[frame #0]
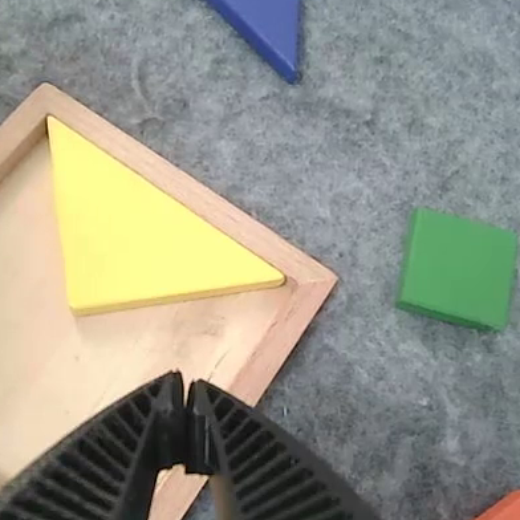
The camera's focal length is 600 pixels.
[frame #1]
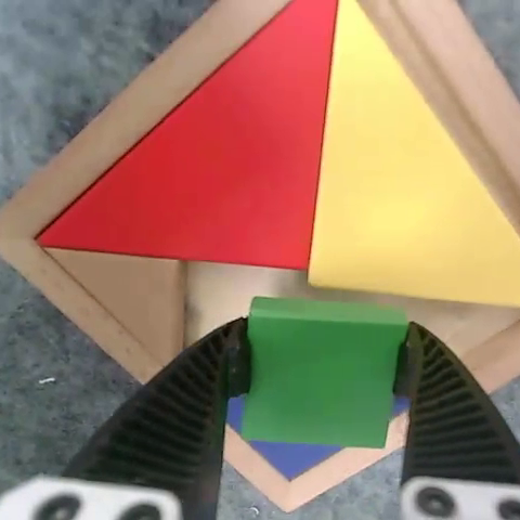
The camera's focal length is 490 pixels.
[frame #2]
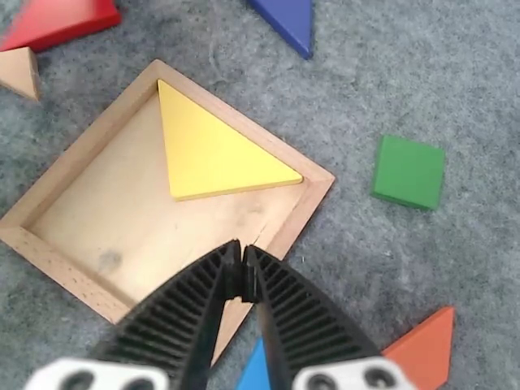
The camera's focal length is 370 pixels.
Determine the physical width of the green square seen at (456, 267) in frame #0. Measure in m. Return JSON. {"result_m": 0.038}
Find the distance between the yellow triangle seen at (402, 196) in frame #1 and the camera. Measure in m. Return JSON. {"result_m": 0.120}
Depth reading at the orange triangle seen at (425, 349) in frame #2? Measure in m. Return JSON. {"result_m": 0.178}
